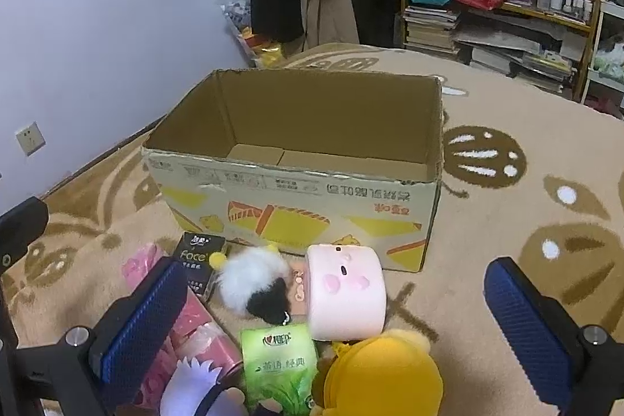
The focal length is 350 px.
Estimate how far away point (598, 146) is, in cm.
40.3
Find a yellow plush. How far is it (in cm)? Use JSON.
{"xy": [378, 391], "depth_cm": 17.7}
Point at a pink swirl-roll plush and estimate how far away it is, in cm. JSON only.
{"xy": [346, 290], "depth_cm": 22.2}
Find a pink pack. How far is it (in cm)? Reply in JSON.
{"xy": [189, 328], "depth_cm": 23.1}
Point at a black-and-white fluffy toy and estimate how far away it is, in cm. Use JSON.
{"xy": [253, 281], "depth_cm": 25.0}
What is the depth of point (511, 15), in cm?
103.6
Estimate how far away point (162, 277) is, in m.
0.089
